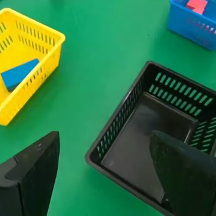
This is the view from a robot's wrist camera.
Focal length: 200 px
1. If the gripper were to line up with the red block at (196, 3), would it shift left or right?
right
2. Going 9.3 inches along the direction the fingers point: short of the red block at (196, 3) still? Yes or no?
Yes
